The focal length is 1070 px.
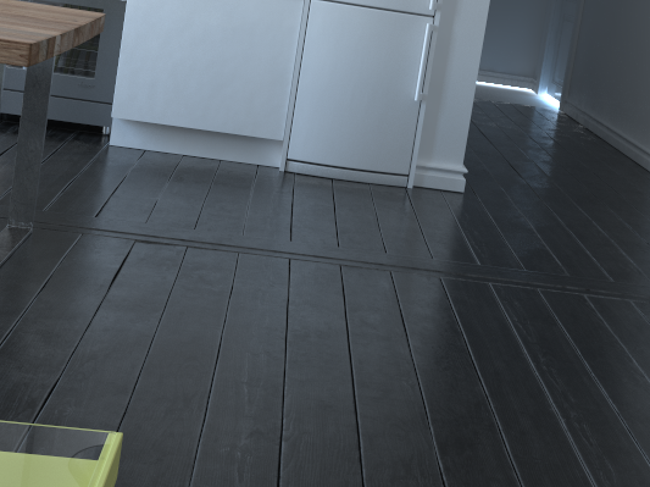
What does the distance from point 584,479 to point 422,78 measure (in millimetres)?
2722

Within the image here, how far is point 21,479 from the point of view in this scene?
27.5 ft

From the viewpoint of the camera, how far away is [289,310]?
327cm

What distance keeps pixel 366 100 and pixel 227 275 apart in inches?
65.9

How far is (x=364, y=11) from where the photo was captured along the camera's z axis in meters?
4.81

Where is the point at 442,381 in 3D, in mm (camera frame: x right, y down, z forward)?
(310, 357, 2911)

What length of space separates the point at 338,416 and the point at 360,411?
0.07 metres

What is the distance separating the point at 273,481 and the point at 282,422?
12.2 inches

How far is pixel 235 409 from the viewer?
260 cm

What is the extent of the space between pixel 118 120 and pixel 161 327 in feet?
7.27

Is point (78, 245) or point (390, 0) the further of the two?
point (390, 0)

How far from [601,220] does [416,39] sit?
3.97ft

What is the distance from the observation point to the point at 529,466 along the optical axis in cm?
251

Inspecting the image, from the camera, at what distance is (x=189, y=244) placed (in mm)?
3756

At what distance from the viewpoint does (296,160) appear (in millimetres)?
5062

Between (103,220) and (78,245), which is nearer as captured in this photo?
(78,245)

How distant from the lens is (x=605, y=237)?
4.67m

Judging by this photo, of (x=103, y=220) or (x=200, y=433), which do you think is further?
(x=103, y=220)

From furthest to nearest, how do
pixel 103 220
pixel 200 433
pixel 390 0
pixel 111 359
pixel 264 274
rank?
pixel 390 0, pixel 103 220, pixel 264 274, pixel 111 359, pixel 200 433

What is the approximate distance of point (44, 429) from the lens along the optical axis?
7370 millimetres

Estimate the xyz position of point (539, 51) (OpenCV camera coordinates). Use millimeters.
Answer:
(1981, -1748, 9717)

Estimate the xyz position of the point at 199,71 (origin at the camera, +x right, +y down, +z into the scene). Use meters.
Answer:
(-0.57, -0.78, 4.91)

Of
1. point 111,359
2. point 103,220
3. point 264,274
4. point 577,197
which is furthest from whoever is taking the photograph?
point 577,197
